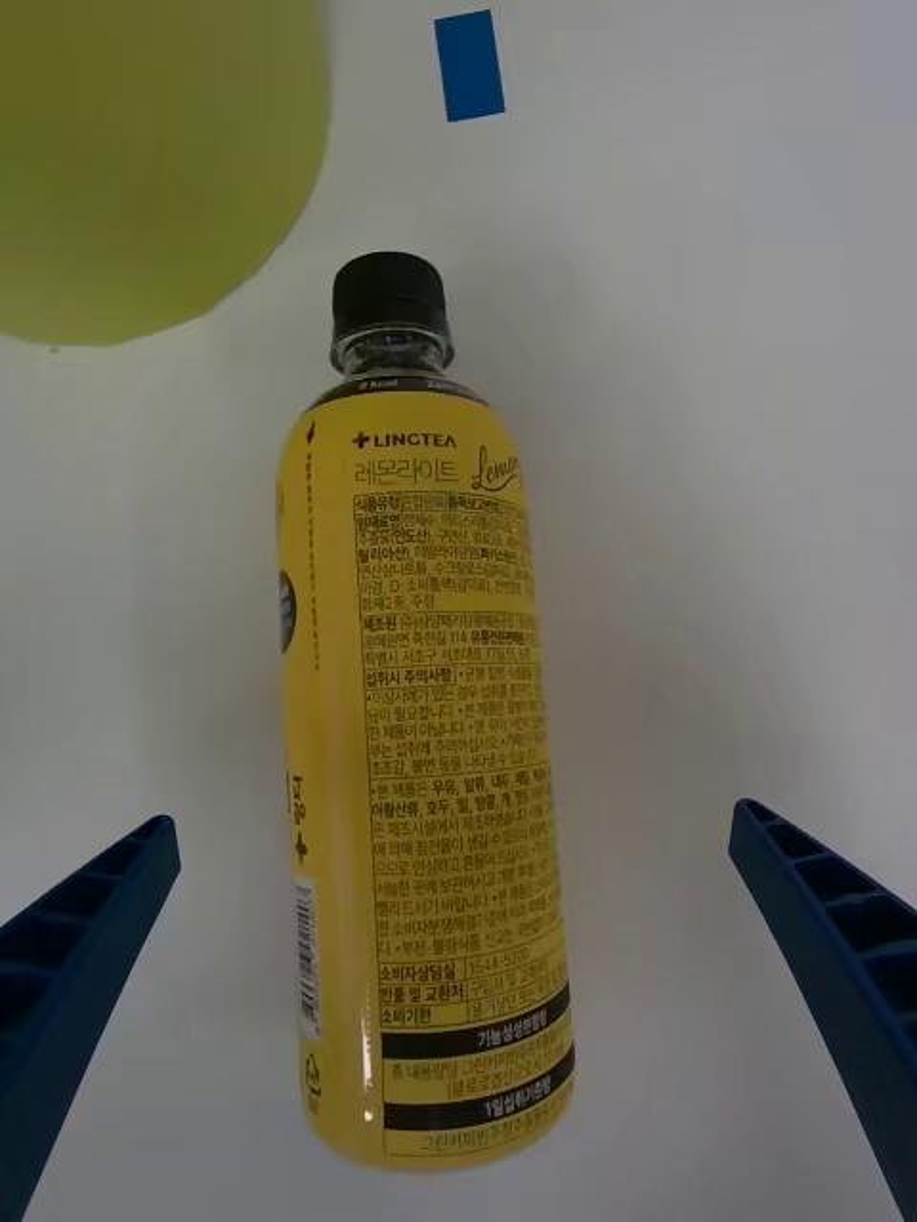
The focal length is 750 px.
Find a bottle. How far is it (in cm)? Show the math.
Location: (430, 764)
Edge pixels: (397, 253), (443, 1169)
Span in the image = √((443 - 397)² + (1169 - 253)²) = 917 px
True span ≈ 20.4 cm
Depth = focal length · true span / span in the image = 750 · 20.4 / 917 = 16.7 cm
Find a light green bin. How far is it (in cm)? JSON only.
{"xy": [134, 155], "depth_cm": 17.4}
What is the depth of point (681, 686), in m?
0.213
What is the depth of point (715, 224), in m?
0.230
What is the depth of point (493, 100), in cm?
24.1
